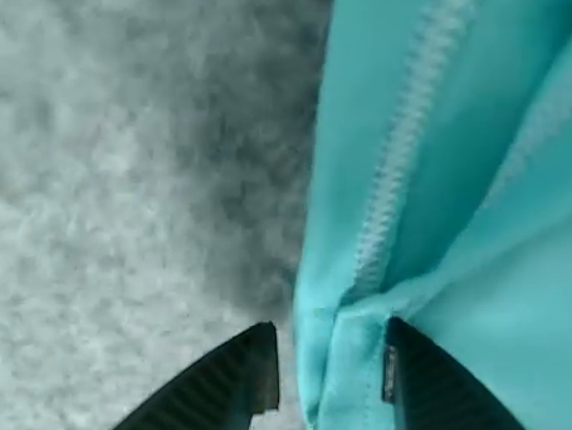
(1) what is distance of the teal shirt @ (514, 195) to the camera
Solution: 10.5cm.
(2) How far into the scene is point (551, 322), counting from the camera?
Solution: 12.1cm.
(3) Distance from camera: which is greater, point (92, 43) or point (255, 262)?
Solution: Point (255, 262).
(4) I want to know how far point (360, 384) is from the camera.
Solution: 12.6cm.
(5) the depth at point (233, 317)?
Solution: 12.1cm.
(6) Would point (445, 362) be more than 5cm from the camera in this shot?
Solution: Yes.
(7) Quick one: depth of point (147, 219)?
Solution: 10.7cm.
